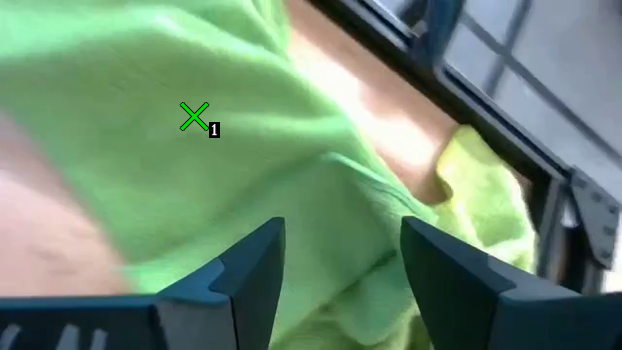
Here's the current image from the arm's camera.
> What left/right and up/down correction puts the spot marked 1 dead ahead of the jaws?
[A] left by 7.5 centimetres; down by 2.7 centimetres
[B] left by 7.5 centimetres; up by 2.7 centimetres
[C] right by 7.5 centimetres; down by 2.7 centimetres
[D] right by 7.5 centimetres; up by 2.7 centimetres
B
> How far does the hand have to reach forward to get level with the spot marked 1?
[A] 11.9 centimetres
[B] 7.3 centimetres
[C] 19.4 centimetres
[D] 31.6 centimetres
B
